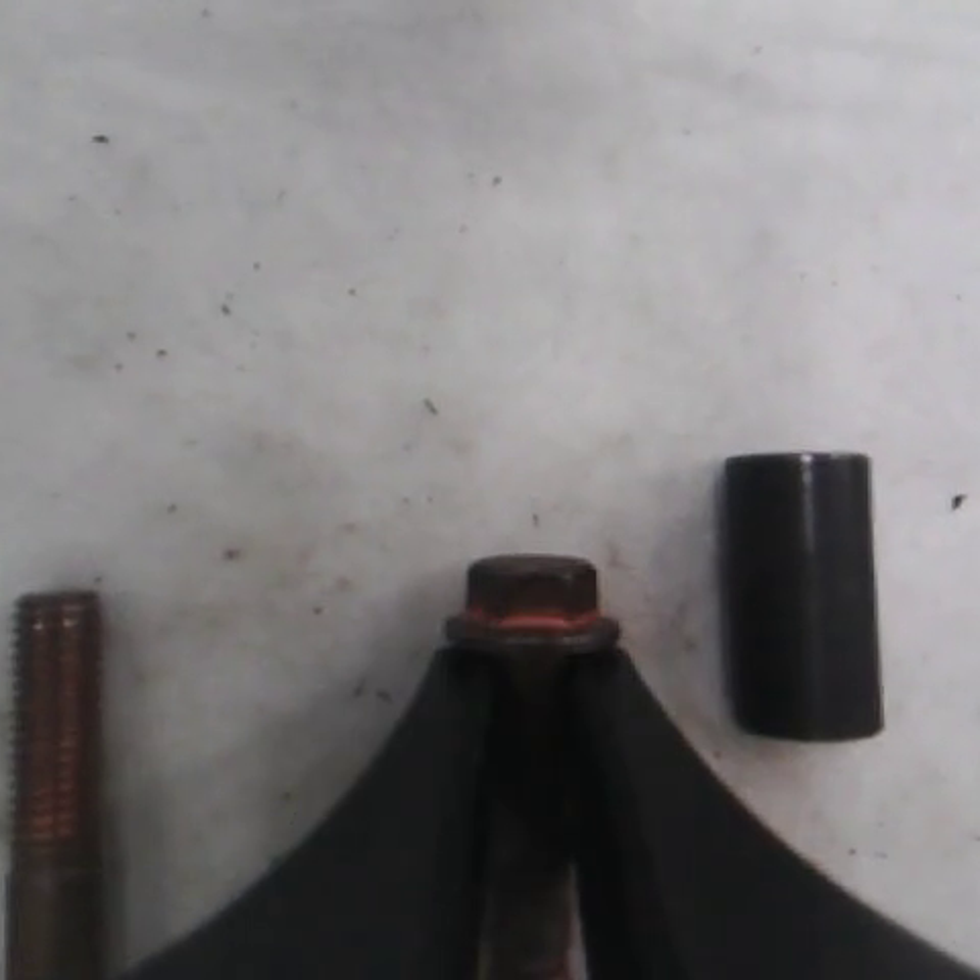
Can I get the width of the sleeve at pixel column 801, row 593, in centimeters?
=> 1.9 cm
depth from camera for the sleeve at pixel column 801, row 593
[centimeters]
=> 11.8 cm
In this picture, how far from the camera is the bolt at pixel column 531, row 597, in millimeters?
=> 110 mm
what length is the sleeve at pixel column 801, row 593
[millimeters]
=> 34 mm
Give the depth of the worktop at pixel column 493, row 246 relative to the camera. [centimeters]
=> 12.7 cm
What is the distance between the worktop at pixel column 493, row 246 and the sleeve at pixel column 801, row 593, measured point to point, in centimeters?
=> 5.7 cm
